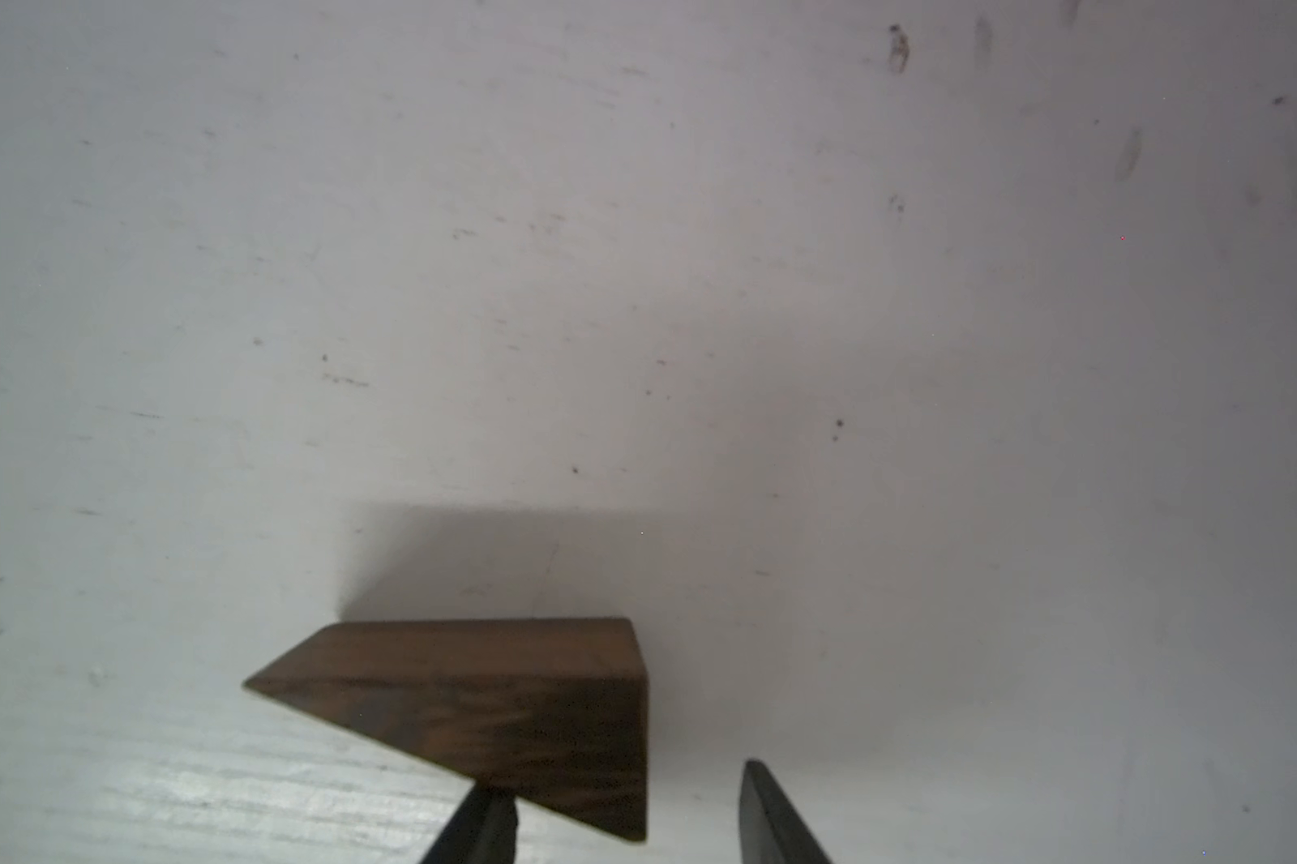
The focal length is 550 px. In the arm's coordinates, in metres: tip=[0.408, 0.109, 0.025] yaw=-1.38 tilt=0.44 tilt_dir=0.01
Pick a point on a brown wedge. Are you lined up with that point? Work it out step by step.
Brown wedge: pixel (507, 707)
Going straight down, the gripper lands at: (616, 794)
Gap right in the image ≈ -0.018 m
Gap up in the image ≈ 0.020 m
Image right, in the arm's axes = (cos(yaw), sin(yaw)) = (cos(-1.38), sin(-1.38)) = (0.190, -0.982)
Image up, in the arm's axes = (-sin(yaw), cos(yaw)) = (0.982, 0.190)
Move = gap right × image right + gap up × image up = -0.018 × (0.190, -0.982) + 0.020 × (0.982, 0.190) = (0.016, 0.021) m
Goal = tip + move = (0.408, 0.109) + (0.016, 0.021) = (0.424, 0.130) m
Distance to move = √(0.016² + 0.021²) = 0.026 m
Lined up (within 0.02 m)? 0.026 ≥ 0.02, so no
